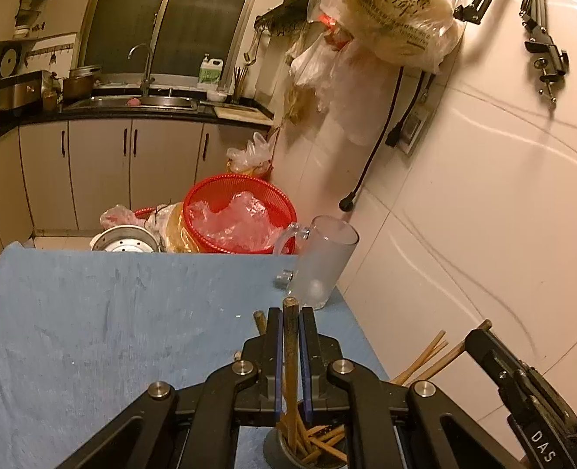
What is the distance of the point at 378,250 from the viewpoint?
22.67 inches

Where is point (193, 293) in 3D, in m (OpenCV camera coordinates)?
(-0.155, 0.094, 0.408)

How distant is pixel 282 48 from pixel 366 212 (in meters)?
1.111

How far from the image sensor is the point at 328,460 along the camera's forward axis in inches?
7.59

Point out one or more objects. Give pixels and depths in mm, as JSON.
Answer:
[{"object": "metal holder", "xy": [286, 457], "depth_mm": 179}]

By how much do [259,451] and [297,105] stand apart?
98.3 cm

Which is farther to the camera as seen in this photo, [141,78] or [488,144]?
[141,78]

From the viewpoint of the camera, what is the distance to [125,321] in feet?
1.047

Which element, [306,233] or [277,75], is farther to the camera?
[277,75]

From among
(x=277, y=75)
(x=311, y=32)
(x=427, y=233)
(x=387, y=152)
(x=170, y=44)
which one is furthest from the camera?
(x=170, y=44)

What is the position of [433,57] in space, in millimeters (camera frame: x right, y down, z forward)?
(253, -314, 341)

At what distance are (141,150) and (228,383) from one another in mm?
1373

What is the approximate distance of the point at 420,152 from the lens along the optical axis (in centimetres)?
46.6

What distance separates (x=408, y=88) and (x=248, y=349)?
0.587 m

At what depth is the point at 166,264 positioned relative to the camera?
0.438 meters

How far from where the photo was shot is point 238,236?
660 millimetres

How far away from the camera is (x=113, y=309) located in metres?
0.327

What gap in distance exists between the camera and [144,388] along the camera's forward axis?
254mm
